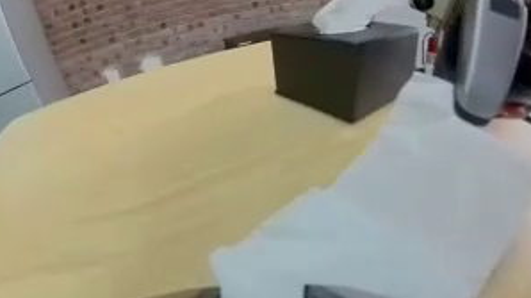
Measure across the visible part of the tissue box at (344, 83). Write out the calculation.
Real size ≈ 7.4 cm
Edge pixels: (343, 33), (346, 121)
Size in the image = √((346 − 343)² + (121 − 33)²) = 88 px
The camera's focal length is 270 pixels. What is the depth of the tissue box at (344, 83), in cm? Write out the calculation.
Distance from the camera = focal length × real size ÷ size in the image = 270 × 7.4 ÷ 88 = 22.7 cm
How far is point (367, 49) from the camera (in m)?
0.19
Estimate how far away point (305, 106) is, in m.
0.27
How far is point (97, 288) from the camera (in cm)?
12.8
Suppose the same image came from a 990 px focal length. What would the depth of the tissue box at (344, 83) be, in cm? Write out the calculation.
Distance from the camera = focal length × real size ÷ size in the image = 990 × 7.4 ÷ 88 = 83.2 cm
